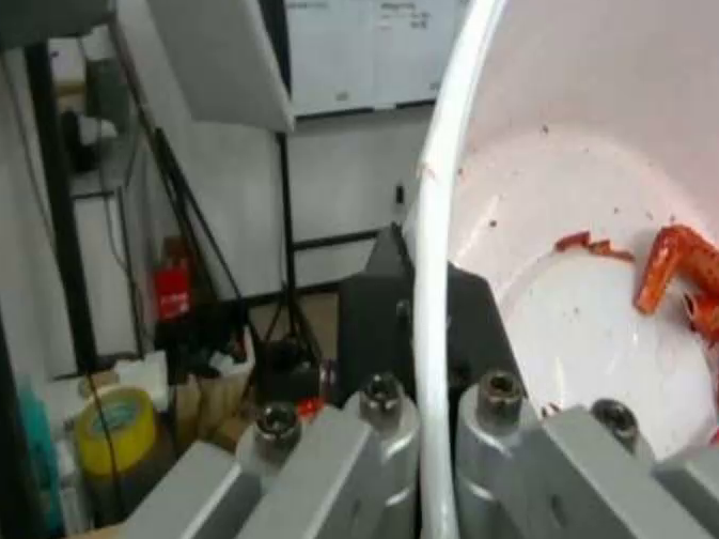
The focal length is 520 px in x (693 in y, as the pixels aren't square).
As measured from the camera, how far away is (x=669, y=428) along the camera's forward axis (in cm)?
21.1

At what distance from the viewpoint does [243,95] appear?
1.563 metres

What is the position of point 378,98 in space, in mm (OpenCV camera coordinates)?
(98, -653, 2644)

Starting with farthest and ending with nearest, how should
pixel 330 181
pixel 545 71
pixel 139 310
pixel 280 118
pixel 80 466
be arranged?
pixel 330 181 → pixel 139 310 → pixel 280 118 → pixel 80 466 → pixel 545 71

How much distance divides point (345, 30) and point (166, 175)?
1017mm

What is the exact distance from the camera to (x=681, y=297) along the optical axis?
0.220 m

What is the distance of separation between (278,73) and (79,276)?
0.658 m

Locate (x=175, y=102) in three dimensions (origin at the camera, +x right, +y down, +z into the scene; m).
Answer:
(-0.903, -0.618, 2.537)

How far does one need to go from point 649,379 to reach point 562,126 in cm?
8.5

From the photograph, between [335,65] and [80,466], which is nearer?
[80,466]

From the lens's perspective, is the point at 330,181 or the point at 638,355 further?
the point at 330,181

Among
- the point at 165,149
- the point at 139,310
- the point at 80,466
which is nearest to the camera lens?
the point at 80,466

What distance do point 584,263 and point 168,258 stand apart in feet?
8.855

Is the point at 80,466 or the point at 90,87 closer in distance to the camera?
the point at 80,466

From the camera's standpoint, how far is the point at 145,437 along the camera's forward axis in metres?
0.899

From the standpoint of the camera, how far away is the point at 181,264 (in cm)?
261.1

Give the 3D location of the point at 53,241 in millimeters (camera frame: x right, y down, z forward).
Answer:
(-663, -46, 1115)

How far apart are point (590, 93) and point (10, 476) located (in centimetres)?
77.6

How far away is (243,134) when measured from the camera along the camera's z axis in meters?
2.670

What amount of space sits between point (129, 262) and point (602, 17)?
1763 mm

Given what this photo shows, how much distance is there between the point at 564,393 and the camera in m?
0.205

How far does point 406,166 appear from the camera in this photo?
2.986 meters

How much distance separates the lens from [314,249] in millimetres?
2852
